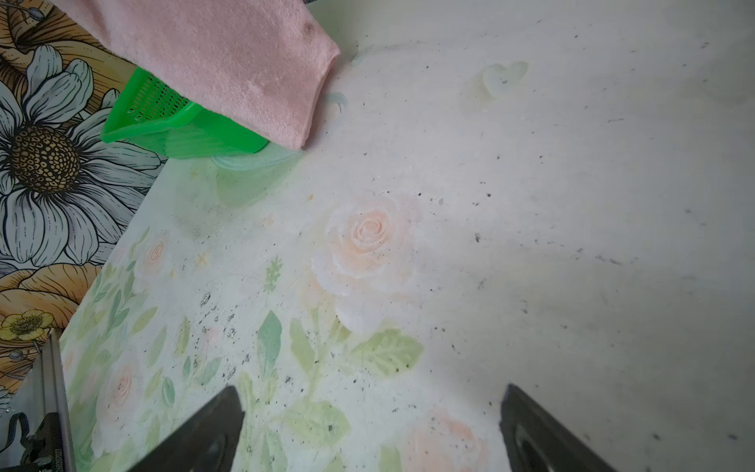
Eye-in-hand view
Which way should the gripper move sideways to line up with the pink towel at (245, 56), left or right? Left.
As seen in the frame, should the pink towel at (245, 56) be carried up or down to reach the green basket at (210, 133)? Down.
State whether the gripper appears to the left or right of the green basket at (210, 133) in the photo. Right.
